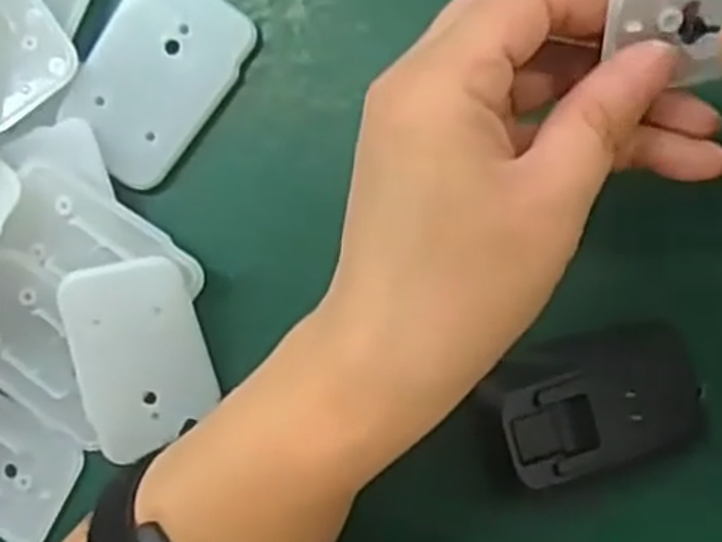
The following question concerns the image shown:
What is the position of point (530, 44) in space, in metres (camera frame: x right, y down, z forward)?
(0.040, -0.054, 0.227)

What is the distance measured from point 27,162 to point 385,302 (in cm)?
15.3

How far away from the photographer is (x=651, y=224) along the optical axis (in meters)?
0.305

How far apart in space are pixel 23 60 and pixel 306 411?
0.538 ft

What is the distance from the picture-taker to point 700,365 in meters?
0.310

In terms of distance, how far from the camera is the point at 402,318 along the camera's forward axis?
0.715 ft

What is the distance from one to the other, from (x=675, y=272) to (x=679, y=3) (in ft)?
0.335

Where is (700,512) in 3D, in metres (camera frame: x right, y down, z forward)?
(0.111, 0.079, 0.309)

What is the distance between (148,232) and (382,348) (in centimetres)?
12.0

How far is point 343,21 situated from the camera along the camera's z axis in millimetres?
323

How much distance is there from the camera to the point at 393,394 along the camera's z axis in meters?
0.223

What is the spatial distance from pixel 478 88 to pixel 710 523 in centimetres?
17.7

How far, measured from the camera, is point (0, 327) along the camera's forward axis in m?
0.322

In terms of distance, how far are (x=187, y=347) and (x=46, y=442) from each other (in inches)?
2.54

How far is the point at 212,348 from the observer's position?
1.036 ft

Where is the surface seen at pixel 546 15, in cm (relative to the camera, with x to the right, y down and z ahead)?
(4.4, -6.0, 22.8)

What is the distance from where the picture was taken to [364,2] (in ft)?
1.057

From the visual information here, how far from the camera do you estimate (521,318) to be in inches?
8.92
